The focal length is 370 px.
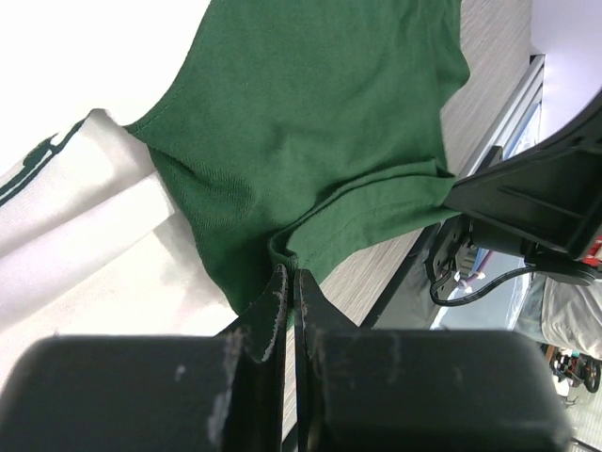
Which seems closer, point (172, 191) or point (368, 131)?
point (172, 191)

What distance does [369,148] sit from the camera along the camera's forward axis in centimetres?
21.5

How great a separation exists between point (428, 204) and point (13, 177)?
0.724 ft

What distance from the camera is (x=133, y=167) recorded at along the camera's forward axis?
13.4 centimetres

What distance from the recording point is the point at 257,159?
15.2cm

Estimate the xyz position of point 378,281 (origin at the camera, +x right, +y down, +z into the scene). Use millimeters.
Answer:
(63, 43, 302)

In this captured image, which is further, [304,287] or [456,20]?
[456,20]

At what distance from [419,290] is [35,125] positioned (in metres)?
0.34

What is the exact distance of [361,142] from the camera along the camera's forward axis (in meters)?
0.21

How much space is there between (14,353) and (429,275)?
337mm

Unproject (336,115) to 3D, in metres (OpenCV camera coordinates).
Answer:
(0.018, -0.059, 0.194)

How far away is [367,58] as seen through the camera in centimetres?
20.3

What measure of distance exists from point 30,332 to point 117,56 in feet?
0.30

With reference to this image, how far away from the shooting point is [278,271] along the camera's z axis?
13.6 centimetres

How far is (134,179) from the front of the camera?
136 millimetres

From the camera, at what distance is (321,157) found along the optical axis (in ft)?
0.61

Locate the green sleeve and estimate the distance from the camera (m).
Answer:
[310, 123], 0.181 m

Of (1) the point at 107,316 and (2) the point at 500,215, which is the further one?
(2) the point at 500,215
